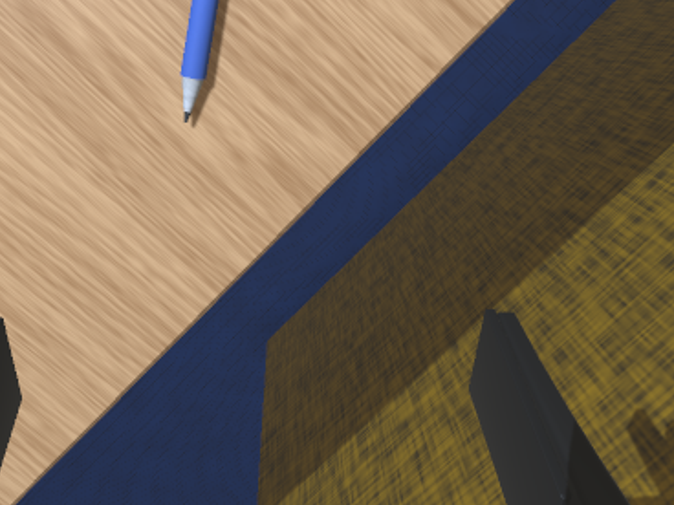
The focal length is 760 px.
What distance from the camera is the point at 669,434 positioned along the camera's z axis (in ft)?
1.696

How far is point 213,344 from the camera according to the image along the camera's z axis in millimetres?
1294

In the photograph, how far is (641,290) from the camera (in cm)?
63.7

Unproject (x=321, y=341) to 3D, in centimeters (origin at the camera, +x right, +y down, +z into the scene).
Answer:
(-2.4, 12.4, 110.1)

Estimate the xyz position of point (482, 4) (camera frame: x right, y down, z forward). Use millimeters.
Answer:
(58, -100, 304)

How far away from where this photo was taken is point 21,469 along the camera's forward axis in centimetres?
36.0

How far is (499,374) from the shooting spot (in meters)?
0.111

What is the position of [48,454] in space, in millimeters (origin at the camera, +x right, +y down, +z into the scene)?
(-136, 95, 359)

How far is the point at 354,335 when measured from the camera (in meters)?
1.023

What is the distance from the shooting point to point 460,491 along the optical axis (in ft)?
2.088

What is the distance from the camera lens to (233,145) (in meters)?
0.316

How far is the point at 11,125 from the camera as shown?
30.7 centimetres
